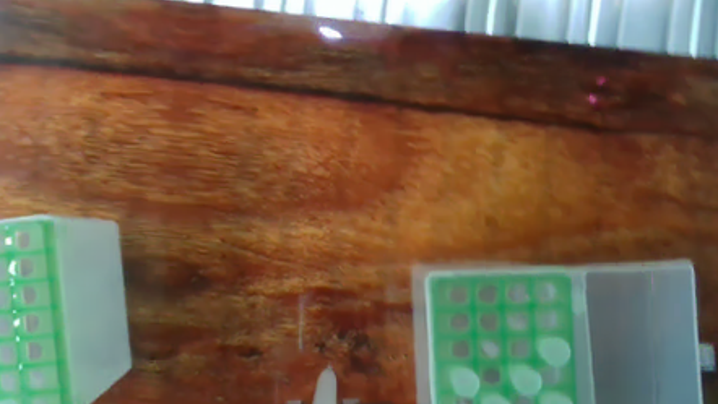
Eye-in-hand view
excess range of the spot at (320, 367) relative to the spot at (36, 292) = 0.141 m.
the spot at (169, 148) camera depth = 0.574 m.
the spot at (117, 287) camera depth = 0.550 m.
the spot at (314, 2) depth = 0.582 m.
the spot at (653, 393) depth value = 0.532 m.
